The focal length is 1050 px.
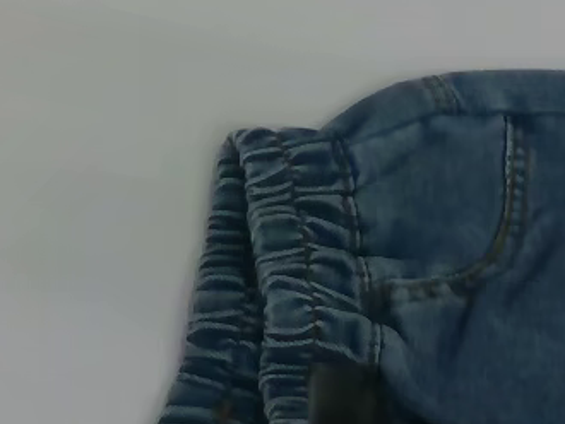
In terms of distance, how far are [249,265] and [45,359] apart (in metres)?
0.078

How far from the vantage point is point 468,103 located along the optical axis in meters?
0.434

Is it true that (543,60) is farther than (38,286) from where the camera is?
Yes

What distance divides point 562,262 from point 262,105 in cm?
13.1

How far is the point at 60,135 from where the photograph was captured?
39.1cm

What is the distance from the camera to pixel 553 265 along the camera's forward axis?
1.345ft

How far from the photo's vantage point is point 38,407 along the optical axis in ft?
1.117

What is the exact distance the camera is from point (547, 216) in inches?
16.55

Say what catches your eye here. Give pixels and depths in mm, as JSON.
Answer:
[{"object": "waistband", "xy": [262, 284], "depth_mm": 363}]

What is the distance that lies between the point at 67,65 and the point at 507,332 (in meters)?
0.195

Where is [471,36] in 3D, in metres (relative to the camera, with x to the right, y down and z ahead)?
(0.083, -0.077, 0.469)

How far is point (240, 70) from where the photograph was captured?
0.427 metres

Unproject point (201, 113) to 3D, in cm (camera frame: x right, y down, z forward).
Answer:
(-3.2, -3.9, 41.2)

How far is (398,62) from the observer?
0.450m

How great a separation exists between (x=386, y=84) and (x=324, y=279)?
0.110m

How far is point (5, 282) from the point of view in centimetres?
35.8
